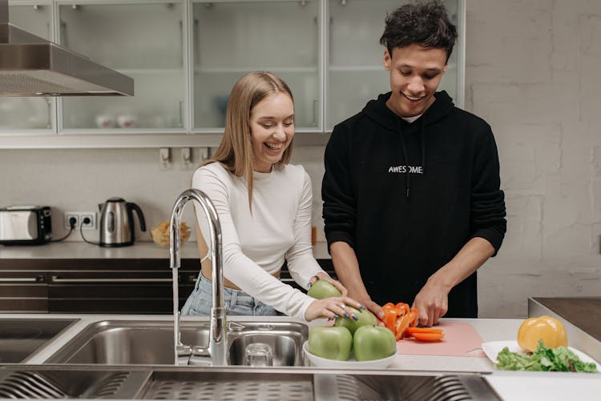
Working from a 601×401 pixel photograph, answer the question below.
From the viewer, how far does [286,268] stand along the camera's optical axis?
2859 mm

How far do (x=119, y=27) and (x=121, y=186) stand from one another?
910 millimetres

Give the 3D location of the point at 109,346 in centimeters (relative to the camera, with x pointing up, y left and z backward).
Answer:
(-38, 49, -150)

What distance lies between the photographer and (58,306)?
2.88 meters

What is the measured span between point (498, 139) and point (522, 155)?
163mm

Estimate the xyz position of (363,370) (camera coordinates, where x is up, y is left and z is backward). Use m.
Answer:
(-0.34, -0.13, -1.16)

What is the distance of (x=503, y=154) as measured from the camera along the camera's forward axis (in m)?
3.25

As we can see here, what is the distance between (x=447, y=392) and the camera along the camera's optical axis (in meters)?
1.11

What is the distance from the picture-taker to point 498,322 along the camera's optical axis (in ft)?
5.29

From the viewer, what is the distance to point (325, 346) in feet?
3.99

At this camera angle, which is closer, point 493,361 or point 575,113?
point 493,361

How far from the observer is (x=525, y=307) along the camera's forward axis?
3.30 metres

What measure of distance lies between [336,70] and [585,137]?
1.45 m

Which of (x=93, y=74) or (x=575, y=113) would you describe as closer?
(x=93, y=74)

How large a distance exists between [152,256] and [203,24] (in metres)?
1.24

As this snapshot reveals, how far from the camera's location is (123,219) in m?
3.20

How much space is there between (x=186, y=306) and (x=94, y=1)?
203 centimetres

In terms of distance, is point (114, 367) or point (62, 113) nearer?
point (114, 367)

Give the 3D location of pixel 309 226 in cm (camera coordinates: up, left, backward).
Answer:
(-9, -3, -187)

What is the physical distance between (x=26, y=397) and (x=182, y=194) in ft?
1.62

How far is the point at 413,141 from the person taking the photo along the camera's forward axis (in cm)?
188
